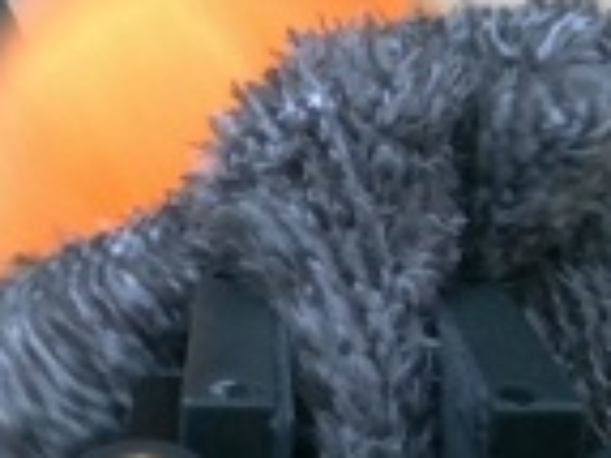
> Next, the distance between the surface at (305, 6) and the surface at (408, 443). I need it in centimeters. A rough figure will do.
~7 cm
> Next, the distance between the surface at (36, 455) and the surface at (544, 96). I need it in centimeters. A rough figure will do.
~6 cm
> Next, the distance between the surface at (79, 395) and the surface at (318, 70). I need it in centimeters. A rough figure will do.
~4 cm
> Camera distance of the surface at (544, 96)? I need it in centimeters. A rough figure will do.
9 cm, roughly.
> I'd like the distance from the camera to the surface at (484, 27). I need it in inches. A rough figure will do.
Estimated at 4 in.
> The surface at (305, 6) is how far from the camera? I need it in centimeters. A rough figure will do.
Roughly 13 cm.
